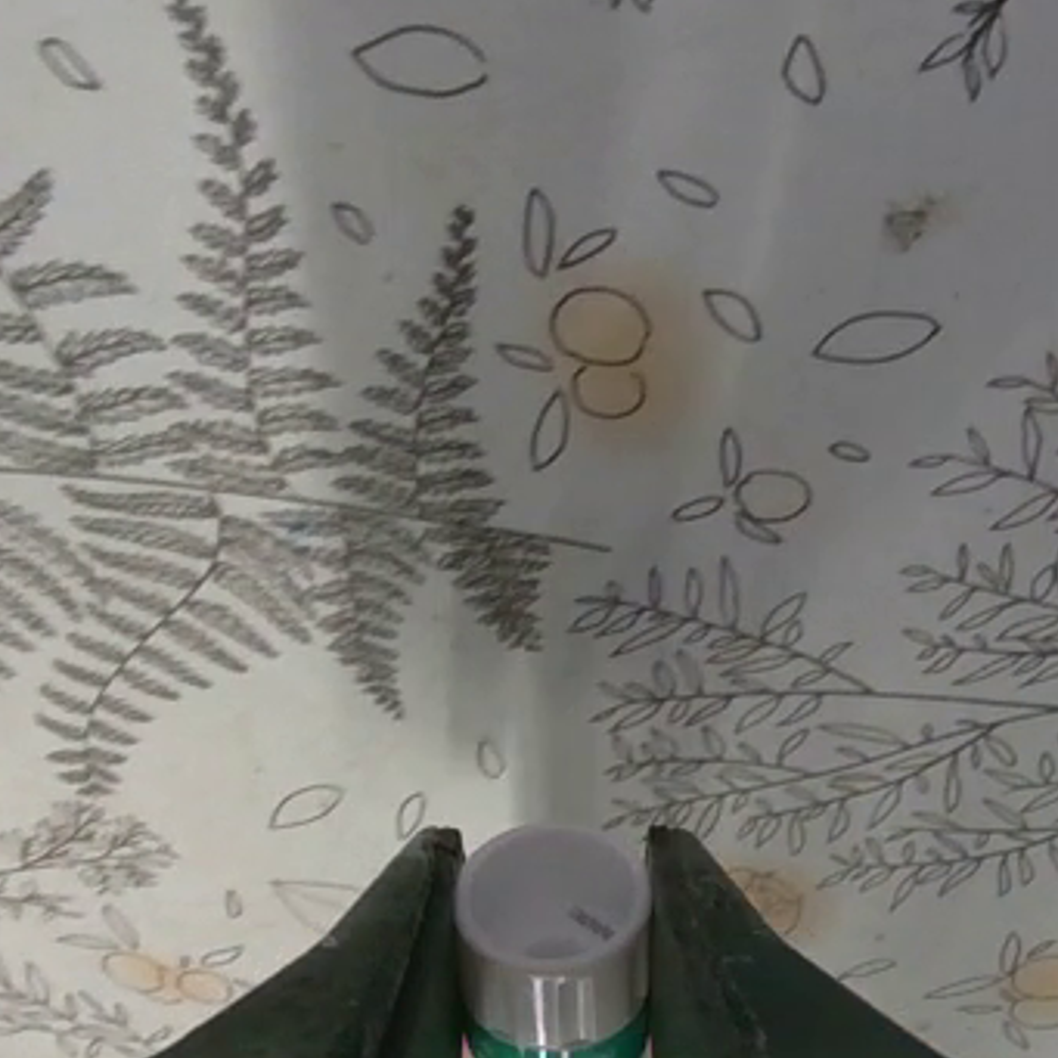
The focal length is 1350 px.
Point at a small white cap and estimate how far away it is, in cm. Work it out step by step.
Location: (553, 882)
Endpoints: (553, 826), (553, 1044)
Span in pixels = 1044 − 826 = 218 px
True span ≈ 2.1 cm
Depth = focal length × true span ÷ span in pixels = 1350 × 2.1 ÷ 218 = 13.0 cm
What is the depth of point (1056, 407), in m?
0.122
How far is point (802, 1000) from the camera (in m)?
0.094
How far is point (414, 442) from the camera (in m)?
0.131
